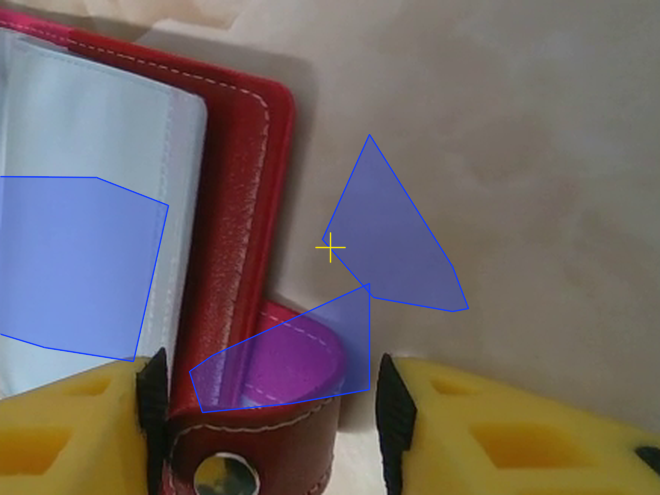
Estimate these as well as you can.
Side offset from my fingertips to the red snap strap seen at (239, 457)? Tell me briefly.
About 0.2 in left, I think.
